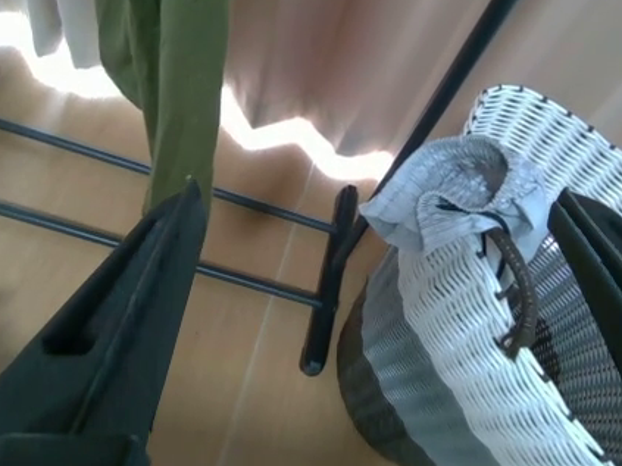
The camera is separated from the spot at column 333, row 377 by 81 cm.
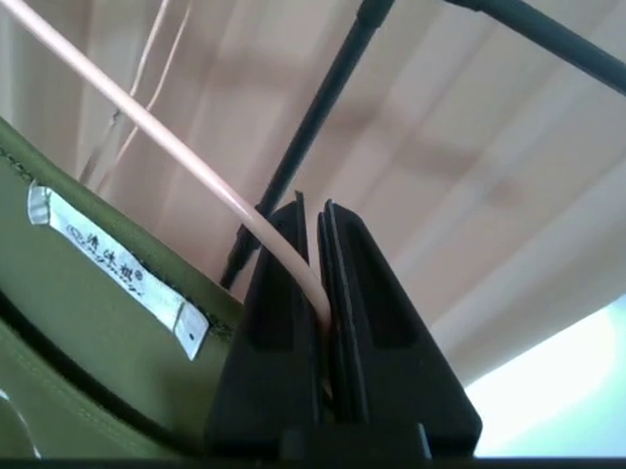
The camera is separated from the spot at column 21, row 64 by 64 cm.
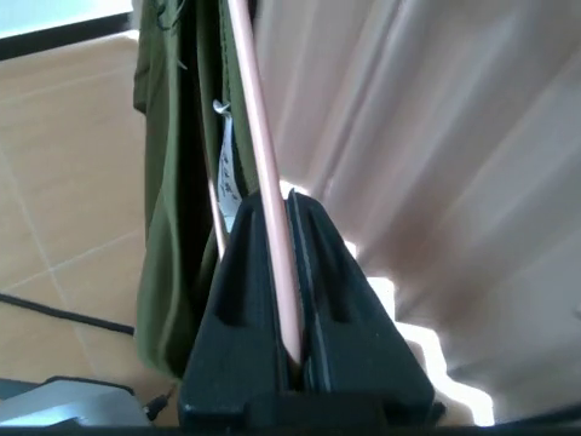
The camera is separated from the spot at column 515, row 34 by 63 cm.
